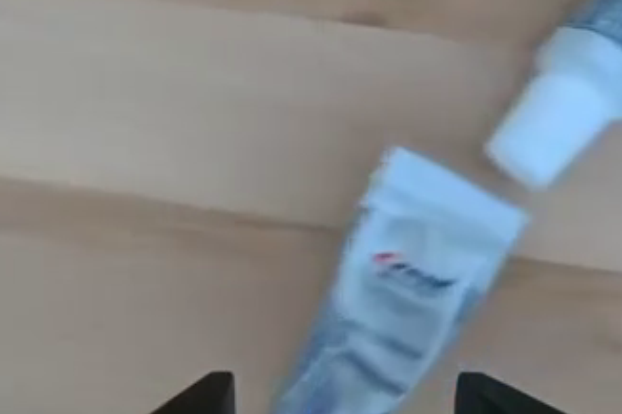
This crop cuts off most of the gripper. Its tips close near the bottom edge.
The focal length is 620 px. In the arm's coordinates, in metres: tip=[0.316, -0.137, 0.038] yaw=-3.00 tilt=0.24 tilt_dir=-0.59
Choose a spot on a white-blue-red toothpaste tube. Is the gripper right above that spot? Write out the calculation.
White-blue-red toothpaste tube: at (363, 338)
Spot straight below the gripper: (362, 361)
Error right in the picture ≈ 0.000 m
Error up in the picture ≈ 0.005 m
Picture right, in the arm's axes = (cos(yaw), sin(yaw)) = (cos(-3.00), sin(-3.00)) = (-0.990, -0.141)
Picture up, in the arm's axes = (-sin(yaw), cos(yaw)) = (0.141, -0.990)
Move = error right · picture right + error up · picture up = 0.000 · (-0.990, -0.141) + 0.005 · (0.141, -0.990) = (0.001, -0.005) m
Goal = tip + move = (0.316, -0.137) + (0.001, -0.005) = (0.317, -0.142) m
Length of the move = √(0.001² + (-0.005)²) = 0.005 m
Lined up (within 0.02 m)? 0.005 < 0.02, so yes
